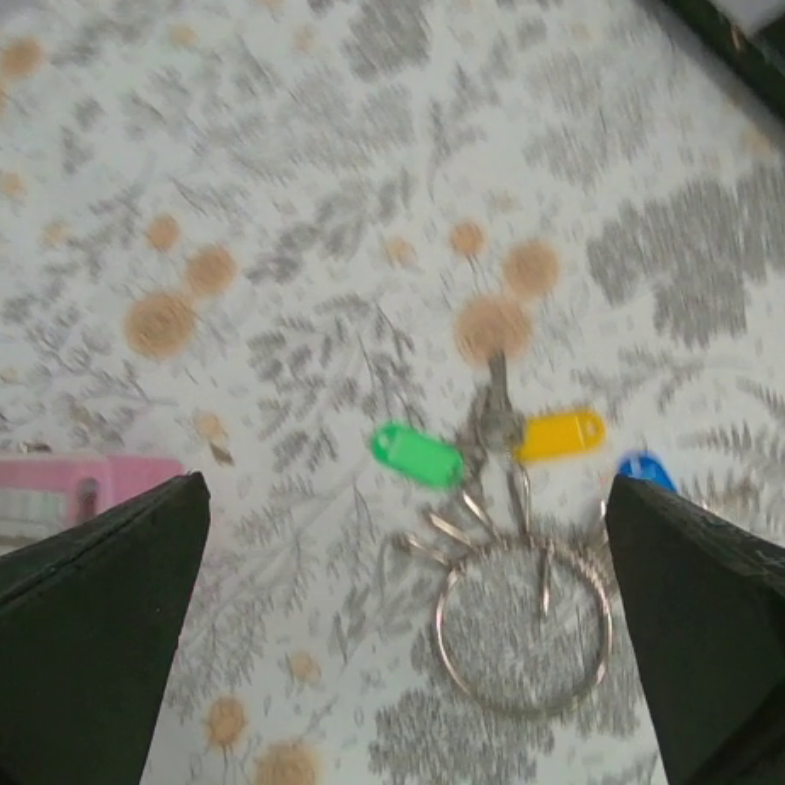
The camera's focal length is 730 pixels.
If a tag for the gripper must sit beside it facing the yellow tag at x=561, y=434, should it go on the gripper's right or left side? right
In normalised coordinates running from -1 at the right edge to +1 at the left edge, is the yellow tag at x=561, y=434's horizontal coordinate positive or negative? negative
